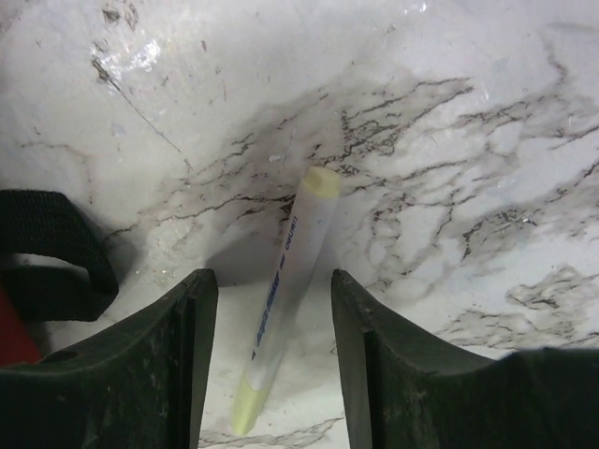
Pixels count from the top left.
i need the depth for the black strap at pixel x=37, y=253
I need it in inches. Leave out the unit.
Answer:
5.7
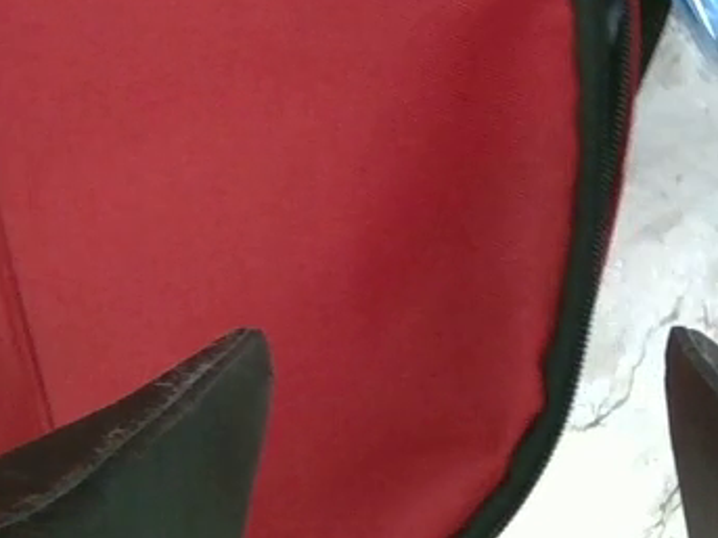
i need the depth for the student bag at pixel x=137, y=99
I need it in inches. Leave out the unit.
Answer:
10.8
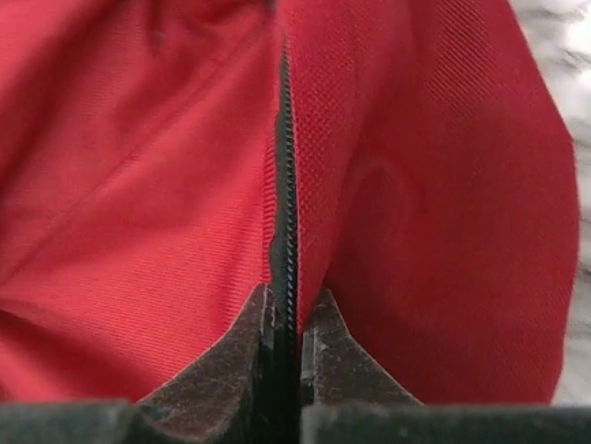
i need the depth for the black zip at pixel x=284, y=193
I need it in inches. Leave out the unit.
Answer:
5.1
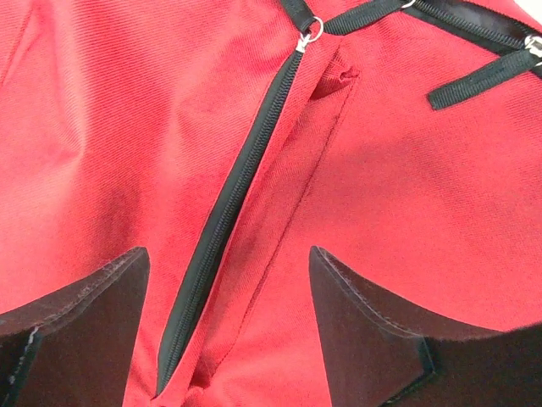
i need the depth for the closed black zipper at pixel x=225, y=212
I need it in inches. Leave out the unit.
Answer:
7.4
